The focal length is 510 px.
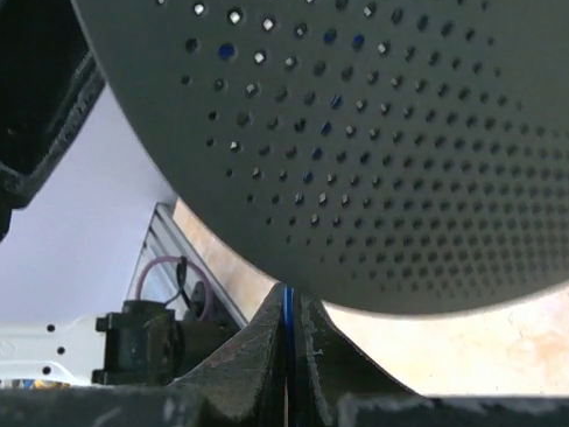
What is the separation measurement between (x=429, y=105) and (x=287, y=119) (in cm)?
2.5

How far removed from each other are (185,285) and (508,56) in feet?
2.079

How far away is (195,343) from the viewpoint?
0.534 meters

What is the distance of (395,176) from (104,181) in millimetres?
720

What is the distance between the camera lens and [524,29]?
8.0 cm

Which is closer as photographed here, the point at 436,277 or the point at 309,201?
the point at 309,201

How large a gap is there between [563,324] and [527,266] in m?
0.201

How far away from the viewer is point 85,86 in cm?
10.9

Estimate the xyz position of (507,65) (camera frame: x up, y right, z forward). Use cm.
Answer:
(2.5, 3.8, 8.4)

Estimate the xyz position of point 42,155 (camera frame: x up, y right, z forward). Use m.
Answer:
(0.012, -0.051, 0.109)

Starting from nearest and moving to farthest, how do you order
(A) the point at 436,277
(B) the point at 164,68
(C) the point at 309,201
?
(B) the point at 164,68, (C) the point at 309,201, (A) the point at 436,277

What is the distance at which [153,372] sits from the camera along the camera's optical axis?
0.482 m

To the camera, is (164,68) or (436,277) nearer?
(164,68)

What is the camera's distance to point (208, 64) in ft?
0.229

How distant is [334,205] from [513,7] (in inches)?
1.69

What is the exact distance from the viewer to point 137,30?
0.063 m

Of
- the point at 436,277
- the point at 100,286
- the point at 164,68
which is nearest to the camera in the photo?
the point at 164,68

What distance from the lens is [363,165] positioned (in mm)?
88

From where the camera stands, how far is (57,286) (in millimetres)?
783

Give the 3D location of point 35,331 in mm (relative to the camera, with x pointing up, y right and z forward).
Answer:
(-103, -217, 445)

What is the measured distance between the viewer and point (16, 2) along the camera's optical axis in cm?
9.9

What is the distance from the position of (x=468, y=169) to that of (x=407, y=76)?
0.027m

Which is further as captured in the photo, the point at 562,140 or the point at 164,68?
the point at 562,140
